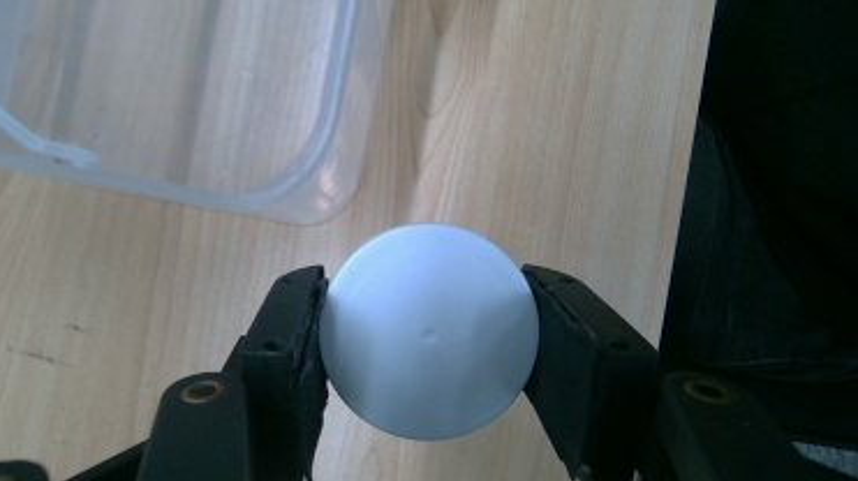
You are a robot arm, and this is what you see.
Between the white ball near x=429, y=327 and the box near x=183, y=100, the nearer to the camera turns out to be the white ball.
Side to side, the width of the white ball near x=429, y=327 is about 38mm.
